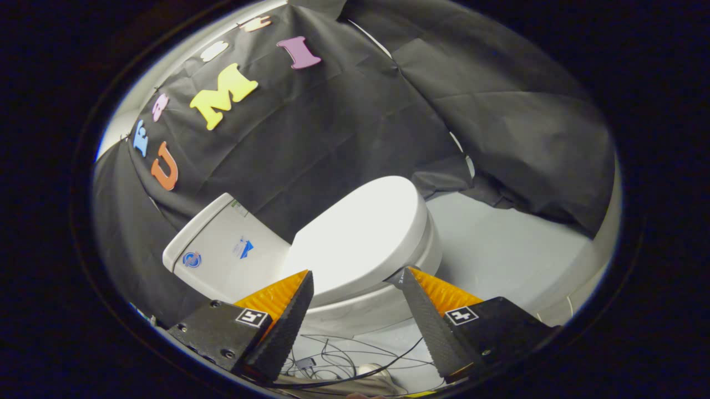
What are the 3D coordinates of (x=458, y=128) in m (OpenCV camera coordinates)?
(0.434, -0.373, 0.636)

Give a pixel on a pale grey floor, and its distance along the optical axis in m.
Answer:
(498,250), 0.499 m

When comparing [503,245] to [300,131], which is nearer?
[503,245]

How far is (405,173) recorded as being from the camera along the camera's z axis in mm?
1049

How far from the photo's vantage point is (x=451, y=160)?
0.964m

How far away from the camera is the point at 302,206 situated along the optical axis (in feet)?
3.502

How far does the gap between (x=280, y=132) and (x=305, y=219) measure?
635 mm

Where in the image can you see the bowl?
[355, 312]

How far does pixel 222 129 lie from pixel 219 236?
745 mm

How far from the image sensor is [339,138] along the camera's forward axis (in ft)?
2.943

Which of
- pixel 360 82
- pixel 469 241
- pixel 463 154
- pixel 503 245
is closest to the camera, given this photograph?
pixel 503 245

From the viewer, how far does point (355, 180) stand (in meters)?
1.042

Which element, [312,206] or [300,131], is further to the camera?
[312,206]

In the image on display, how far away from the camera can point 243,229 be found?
19.09 inches

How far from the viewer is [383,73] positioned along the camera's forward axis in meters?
0.696

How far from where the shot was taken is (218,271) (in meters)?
0.307

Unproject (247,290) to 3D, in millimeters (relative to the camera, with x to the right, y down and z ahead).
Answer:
(-300, 269, 344)

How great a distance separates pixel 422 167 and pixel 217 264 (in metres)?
1.122

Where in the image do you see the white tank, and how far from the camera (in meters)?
(222, 251), 0.358 meters

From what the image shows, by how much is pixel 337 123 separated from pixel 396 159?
0.413 metres
